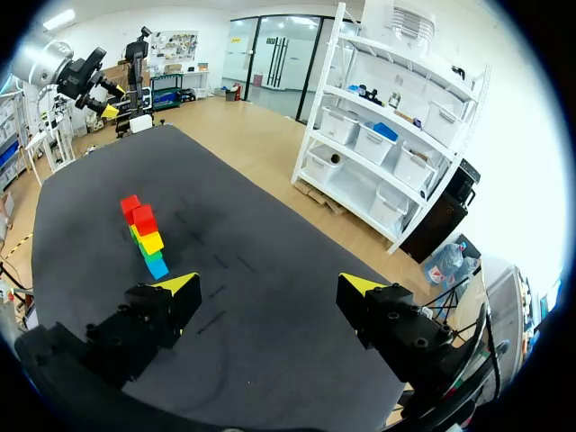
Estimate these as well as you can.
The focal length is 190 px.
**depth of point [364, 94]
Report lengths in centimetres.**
Approx. 117.3 centimetres.

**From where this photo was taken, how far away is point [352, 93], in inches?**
Approx. 46.5 inches.

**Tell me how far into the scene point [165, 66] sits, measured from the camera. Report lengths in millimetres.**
Approx. 2053 millimetres.

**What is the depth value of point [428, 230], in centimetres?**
Approx. 117.0 centimetres.

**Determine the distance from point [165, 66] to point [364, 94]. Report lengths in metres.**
Approx. 3.043 metres.

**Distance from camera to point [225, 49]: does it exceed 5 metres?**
Nope.

